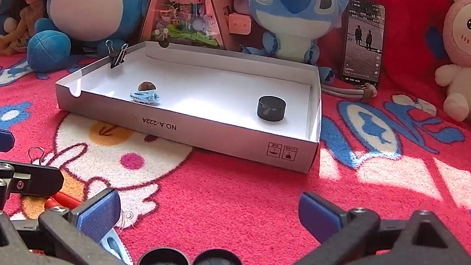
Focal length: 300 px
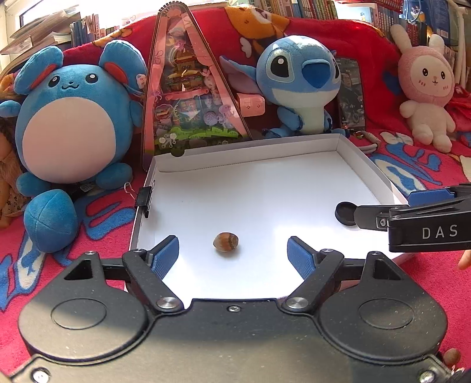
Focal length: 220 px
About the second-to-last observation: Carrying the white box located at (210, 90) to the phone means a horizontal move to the right in the frame.
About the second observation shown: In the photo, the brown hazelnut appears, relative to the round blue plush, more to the right.
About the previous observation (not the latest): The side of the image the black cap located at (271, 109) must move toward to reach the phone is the right.
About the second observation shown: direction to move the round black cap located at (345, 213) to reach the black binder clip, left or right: left
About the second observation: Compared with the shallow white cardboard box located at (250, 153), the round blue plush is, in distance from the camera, closer.
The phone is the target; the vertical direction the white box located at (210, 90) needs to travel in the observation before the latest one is up.
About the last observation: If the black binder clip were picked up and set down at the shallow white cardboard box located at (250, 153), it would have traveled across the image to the right.
